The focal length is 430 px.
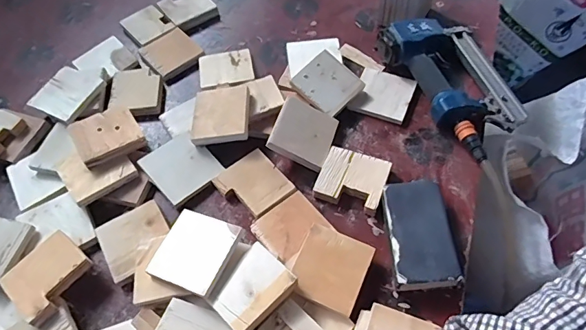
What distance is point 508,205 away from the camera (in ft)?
2.036

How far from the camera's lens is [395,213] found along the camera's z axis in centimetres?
55.2

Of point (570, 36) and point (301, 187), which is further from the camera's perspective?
point (570, 36)

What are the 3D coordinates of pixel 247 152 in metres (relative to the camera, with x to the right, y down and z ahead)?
(-0.068, -0.019, 0.643)

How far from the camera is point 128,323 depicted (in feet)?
1.686

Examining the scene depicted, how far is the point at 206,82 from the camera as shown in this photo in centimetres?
71.8

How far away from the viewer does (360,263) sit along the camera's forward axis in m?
0.523

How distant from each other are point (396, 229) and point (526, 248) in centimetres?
22.8

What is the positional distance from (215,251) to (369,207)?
8.21 inches

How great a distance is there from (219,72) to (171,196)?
0.239 meters

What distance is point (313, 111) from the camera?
652 millimetres

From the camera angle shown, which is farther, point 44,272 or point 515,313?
point 44,272

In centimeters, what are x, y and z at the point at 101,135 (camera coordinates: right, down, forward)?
(-27.6, -4.3, 62.4)

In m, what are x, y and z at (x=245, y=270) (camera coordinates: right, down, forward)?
(-0.055, 0.123, 0.505)

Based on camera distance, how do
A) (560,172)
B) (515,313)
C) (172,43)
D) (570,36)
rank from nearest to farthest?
(515,313) < (172,43) < (560,172) < (570,36)

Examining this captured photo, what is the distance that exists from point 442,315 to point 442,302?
0.050 feet

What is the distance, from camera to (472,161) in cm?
62.2

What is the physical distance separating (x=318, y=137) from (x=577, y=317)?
38.0cm

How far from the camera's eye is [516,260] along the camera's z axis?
62.3 centimetres

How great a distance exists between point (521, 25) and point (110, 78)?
39.05 inches

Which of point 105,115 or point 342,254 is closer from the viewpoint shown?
point 342,254

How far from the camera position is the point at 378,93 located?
0.700 metres

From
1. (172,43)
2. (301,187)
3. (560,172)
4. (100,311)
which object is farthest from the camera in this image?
(560,172)
